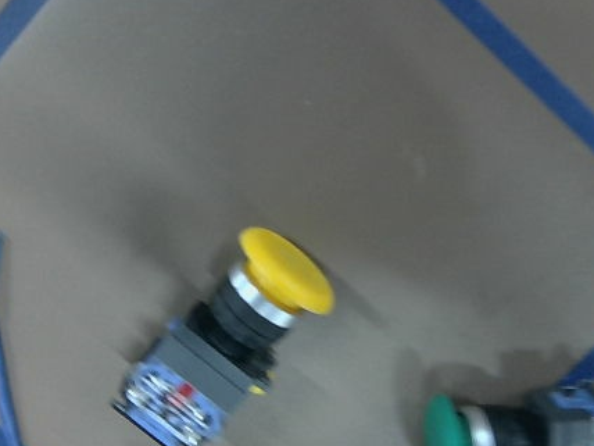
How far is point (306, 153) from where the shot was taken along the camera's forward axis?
0.234 meters

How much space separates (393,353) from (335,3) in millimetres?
130

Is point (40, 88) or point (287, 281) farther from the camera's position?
point (40, 88)

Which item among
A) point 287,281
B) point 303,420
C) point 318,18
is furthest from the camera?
point 303,420

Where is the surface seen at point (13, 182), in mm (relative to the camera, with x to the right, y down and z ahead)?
(-103, -15, 241)

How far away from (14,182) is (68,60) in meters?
0.049

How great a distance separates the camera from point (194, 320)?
8.67 inches

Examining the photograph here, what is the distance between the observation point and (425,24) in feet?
0.742

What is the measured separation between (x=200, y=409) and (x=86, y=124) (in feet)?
0.357

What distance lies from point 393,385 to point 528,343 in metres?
0.054

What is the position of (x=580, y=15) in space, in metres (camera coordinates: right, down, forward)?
(0.100, -0.073, 0.223)

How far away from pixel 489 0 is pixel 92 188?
0.157m

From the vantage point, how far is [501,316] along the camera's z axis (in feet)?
0.785

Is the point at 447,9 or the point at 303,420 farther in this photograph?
the point at 303,420

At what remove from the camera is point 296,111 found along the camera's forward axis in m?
0.233

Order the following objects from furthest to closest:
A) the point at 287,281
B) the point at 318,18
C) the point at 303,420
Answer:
the point at 303,420
the point at 318,18
the point at 287,281

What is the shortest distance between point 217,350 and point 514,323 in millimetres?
112

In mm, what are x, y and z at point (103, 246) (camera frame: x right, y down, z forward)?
(-72, 9, 243)

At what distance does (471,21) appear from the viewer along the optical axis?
225mm

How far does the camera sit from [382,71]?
0.752 feet

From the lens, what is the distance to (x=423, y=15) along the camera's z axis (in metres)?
0.226

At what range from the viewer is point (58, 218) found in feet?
0.794
